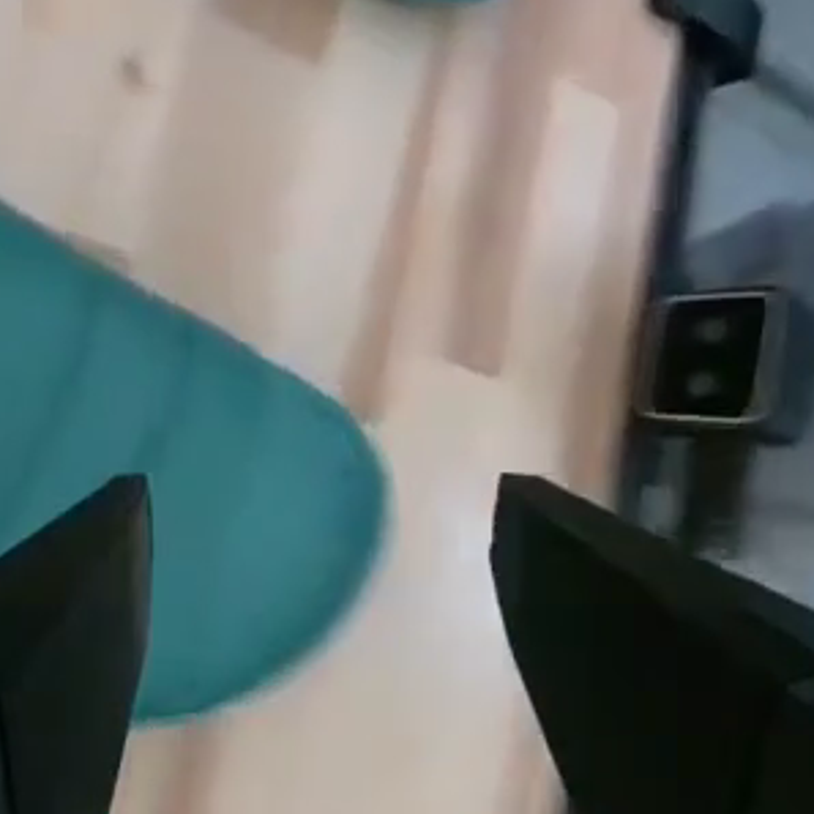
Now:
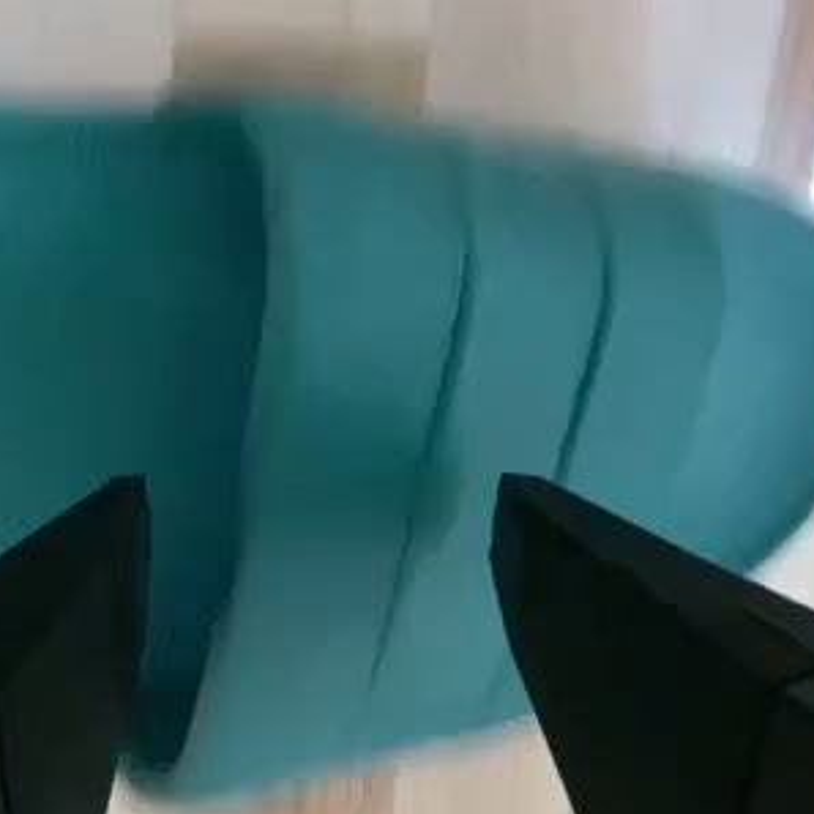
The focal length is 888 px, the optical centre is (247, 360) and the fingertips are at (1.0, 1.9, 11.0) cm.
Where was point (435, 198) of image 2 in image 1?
[73, 300]
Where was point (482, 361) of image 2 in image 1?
[70, 425]
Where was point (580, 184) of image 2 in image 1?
[180, 329]
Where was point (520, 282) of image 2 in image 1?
[115, 378]
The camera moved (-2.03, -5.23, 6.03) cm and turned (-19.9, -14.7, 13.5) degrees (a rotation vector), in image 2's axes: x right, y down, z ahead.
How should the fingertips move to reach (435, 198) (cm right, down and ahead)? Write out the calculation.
Match in image 1: (73, 300)
Lens distortion: small
With the camera's turn undone = (73, 300) rotated by (19.9, 14.7, -13.5) degrees = (250, -6)
Parallax in y = -6 − 198 = -204 px
Pixels from centre = -6 − 360 = -366 px
Depth = (focal length × move down − pixels from centre × move ahead) / parallax = (888 × (-5.23) − (-366) × 6.03) / (-204) = (-4644.24 − (-2206.98)) / (-204) = -2437.26 / (-204) = 11.9 cm
Right of the camera = (x − centre x) × depth / focal length = (435 − 247) × 11.9 / 888 = 2.5 cm
Down from the camera = (y − centre y) × depth / focal length = (198 − 360) × 11.9 / 888 = -2.2 cm
From the fingertips = (right, down, depth) − fingertips = (2.5, -2.2, 11.9) − (1.0, 1.9, 11.0) = (1.5, -4.1, 0.9) cm
Is that point where the fingertips would close? no
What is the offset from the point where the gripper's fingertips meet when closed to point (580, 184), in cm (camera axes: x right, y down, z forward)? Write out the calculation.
Match in image 1: (180, 329)
Lens distortion: small
With the camera's turn undone = (180, 329) rotated by (19.9, 14.7, -13.5) degrees = (369, -8)
Parallax in x = 369 − 580 = -211 px
Pixels from centre = 369 − 247 = 122 px
Depth = (focal length × move right − pixels from centre × move ahead) / parallax = (888 × (-2.03) − 122 × 6.03) / (-211) = (-1802.64 − 735.66) / (-211) = -2538.3 / (-211) = 12.0 cm
Right of the camera = (x − centre x) × depth / focal length = (580 − 247) × 12.0 / 888 = 4.5 cm
Down from the camera = (y − centre y) × depth / focal length = (184 − 360) × 12.0 / 888 = -2.4 cm
From the fingertips = (right, down, depth) − fingertips = (4.5, -2.4, 12.0) − (1.0, 1.9, 11.0) = (3.5, -4.3, 1.0) cm
Is that point where the fingertips would close? no
